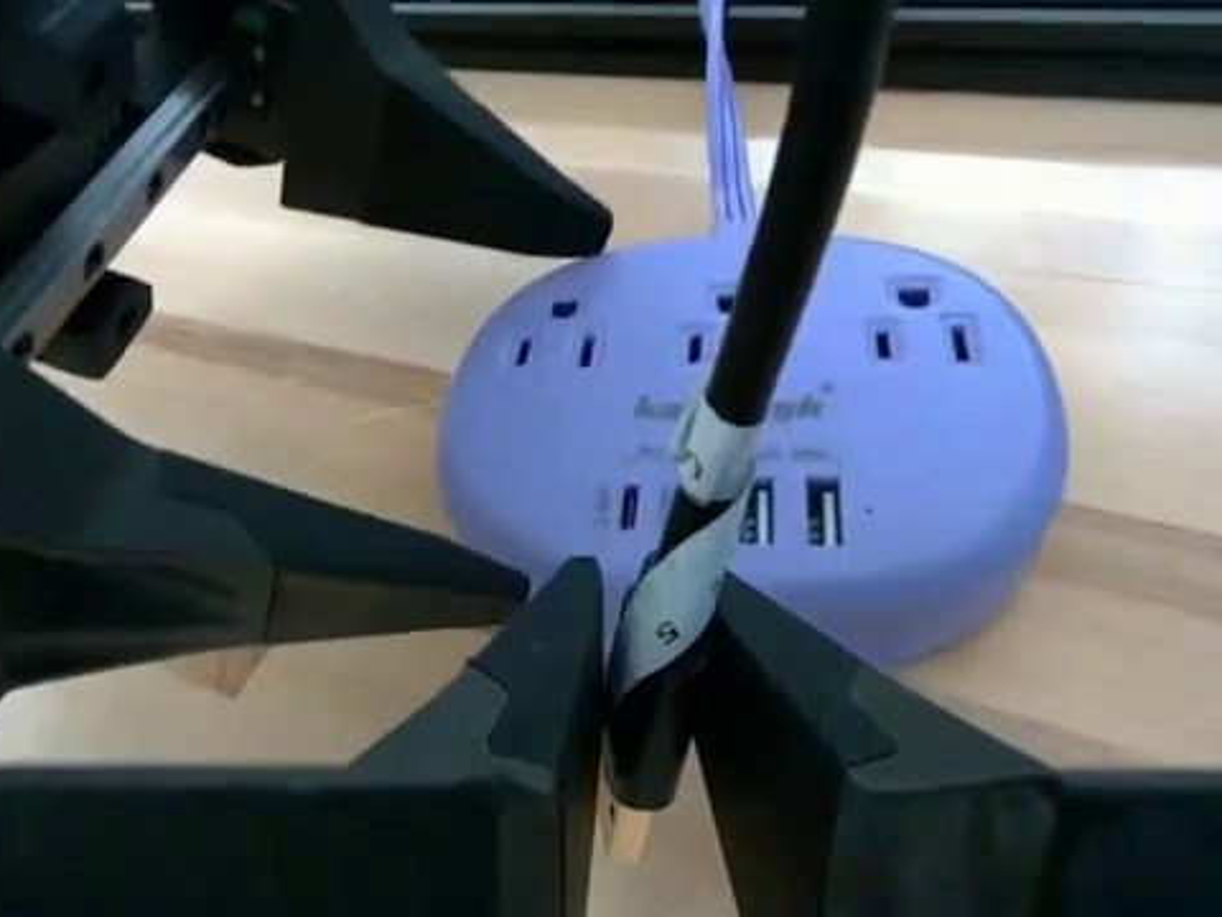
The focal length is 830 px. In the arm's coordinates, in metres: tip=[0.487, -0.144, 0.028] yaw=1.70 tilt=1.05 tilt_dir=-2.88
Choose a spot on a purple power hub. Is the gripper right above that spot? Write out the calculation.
Purple power hub: at (780, 459)
Going straight down, the gripper lands at: (684, 714)
Error right in the image ≈ 0.021 m
Error up in the image ≈ 0.030 m
Image right, in the arm's axes = (cos(yaw), sin(yaw)) = (cos(1.70), sin(1.70)) = (-0.129, 0.992)
Image up, in the arm's axes = (-sin(yaw), cos(yaw)) = (-0.992, -0.129)
Move = error right × image right + error up × image up = 0.021 × (-0.129, 0.992) + 0.030 × (-0.992, -0.129) = (-0.032, 0.017) m
Target = tip + move = (0.487, -0.144) + (-0.032, 0.017) = (0.455, -0.127) m
Length of the move = √((-0.032)² + 0.017²) = 0.036 m
Lined up (within 0.02 m)? 0.036 ≥ 0.02, so no
